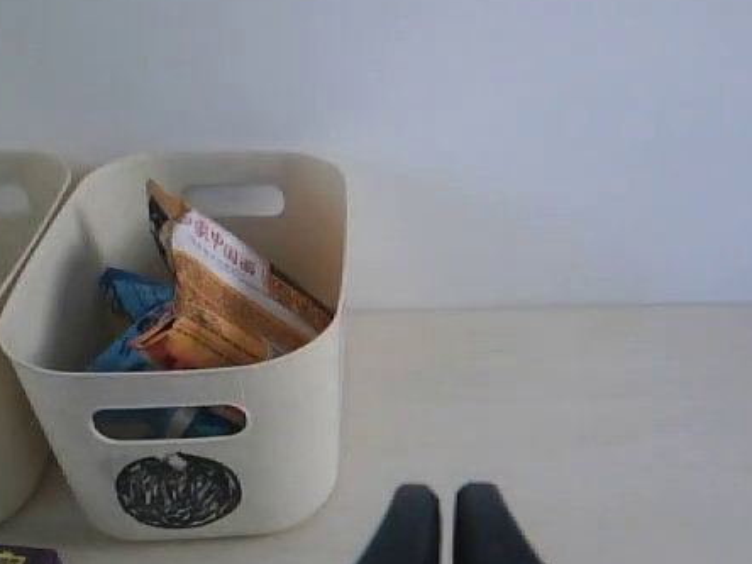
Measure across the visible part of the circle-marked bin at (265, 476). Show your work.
Real size ~ 17.2 cm
Edges: (2, 346), (341, 346)
Size in pixels = 341 - 2 = 339 px
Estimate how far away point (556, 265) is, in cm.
67.9
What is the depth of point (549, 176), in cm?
62.8
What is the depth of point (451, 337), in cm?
67.3
